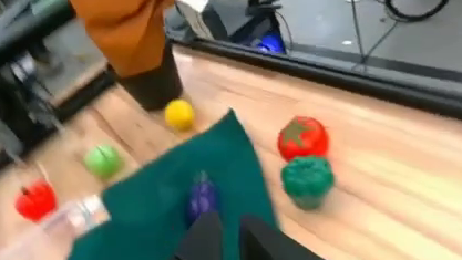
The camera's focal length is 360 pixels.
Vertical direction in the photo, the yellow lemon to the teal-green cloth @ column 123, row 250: down.
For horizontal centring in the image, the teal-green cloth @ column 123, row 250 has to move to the right.
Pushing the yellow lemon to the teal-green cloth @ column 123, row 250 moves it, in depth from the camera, closer
